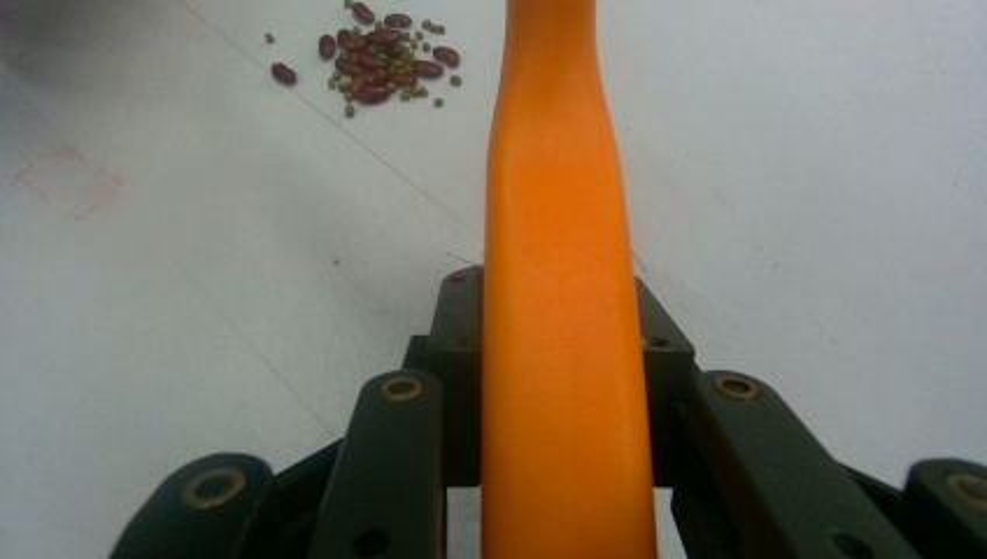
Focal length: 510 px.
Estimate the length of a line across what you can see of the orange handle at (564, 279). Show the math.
Actual size ≈ 2.3 cm
Edge pixels: (485, 279), (632, 279)
Size in the image = 632 − 485 = 147 px
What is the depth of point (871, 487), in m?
0.06
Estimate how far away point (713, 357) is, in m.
0.19
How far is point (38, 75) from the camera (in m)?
0.25
